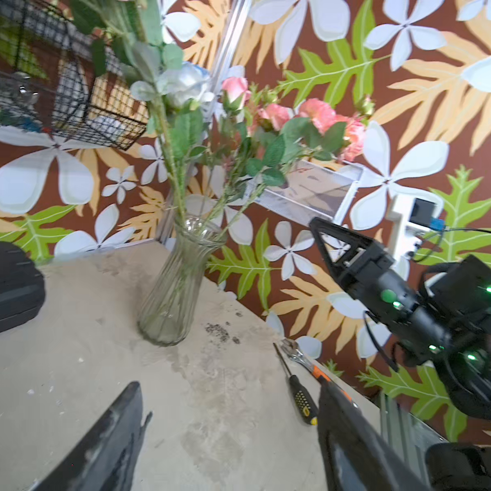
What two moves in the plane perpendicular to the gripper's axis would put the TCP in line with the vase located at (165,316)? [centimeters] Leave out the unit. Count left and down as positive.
[11.4, 23.7]
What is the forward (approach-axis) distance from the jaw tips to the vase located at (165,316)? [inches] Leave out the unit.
12.4
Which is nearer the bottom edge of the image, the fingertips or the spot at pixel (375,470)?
the spot at pixel (375,470)
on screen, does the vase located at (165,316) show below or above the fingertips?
above
